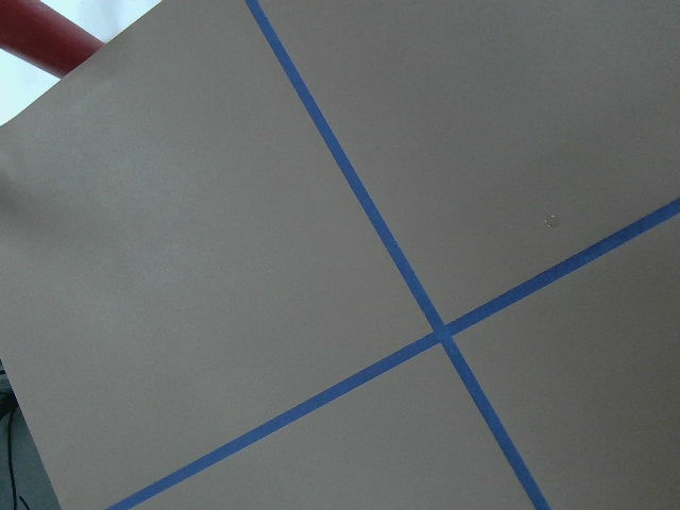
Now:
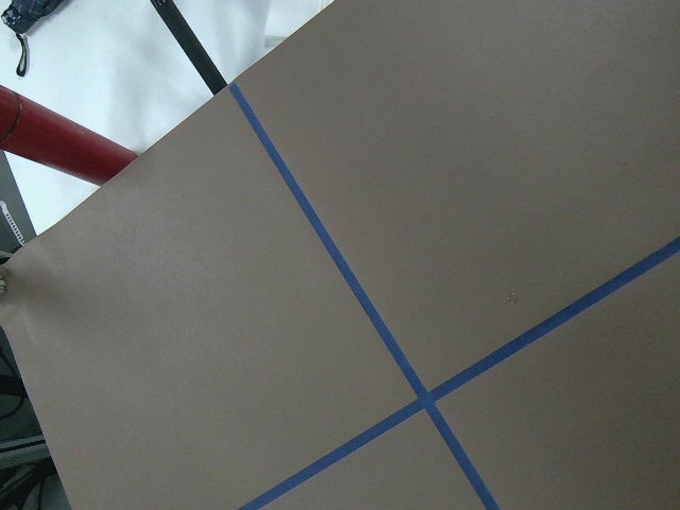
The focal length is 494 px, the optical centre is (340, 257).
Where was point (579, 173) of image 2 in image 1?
[642, 77]
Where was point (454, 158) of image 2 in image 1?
[493, 53]
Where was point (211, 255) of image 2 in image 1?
[197, 161]
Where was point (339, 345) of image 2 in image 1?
[345, 269]
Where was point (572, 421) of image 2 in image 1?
[609, 361]
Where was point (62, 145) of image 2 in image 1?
[16, 20]
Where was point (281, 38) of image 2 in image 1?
out of view
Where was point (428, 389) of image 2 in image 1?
[446, 321]
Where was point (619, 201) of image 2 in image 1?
out of view
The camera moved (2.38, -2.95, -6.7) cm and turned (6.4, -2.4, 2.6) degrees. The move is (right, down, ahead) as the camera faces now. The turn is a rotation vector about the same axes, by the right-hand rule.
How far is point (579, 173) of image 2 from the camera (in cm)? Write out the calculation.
Match in image 1: (642, 77)
Lens distortion: small
With the camera's turn undone = (642, 77) rotated by (-6.4, 2.4, -2.6) degrees = (653, 120)
Shift in x = 653 - 579 = 74 px
Pixels from centre = 653 - 340 = 313 px
Depth = (focal length * move right - pixels from centre * move ahead) / shift = (494 * 2.38 - 313 * (-6.7)) / 74 = (1175.72 - (-2097.1)) / 74 = 3272.82 / 74 = 44.2 cm
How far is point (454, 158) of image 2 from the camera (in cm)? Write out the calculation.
Match in image 1: (493, 53)
Lens distortion: small
With the camera's turn undone = (493, 53) rotated by (-6.4, 2.4, -2.6) degrees = (501, 106)
Shift in y = 106 - 158 = -52 px
Pixels from centre = 106 - 257 = -151 px
Depth = (focal length * move down - pixels from centre * move ahead) / shift = (494 * (-2.95) - (-151) * (-6.7)) / (-52) = (-1457.3 - 1011.7) / (-52) = -2469 / (-52) = 47.5 cm
